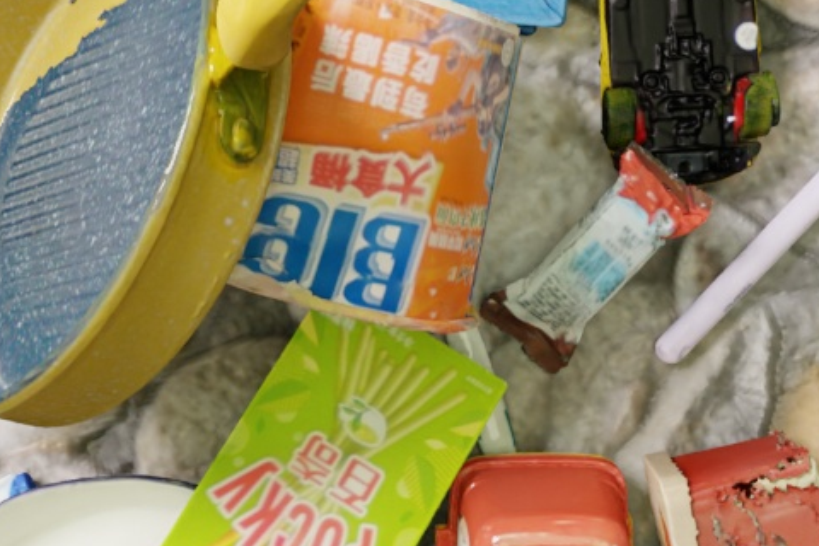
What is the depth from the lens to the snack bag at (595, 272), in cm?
63.8
